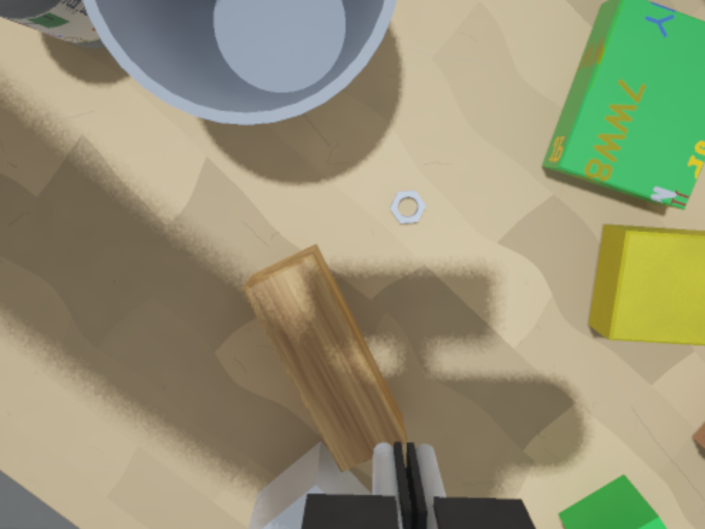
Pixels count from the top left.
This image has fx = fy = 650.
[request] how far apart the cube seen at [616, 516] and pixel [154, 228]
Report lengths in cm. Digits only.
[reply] 24
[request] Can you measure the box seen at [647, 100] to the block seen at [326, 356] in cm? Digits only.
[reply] 16
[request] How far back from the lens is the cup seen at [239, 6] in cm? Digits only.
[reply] 26
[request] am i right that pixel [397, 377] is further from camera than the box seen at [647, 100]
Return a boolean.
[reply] true
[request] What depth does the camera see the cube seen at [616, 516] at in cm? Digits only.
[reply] 28
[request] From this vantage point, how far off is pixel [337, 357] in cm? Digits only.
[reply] 26
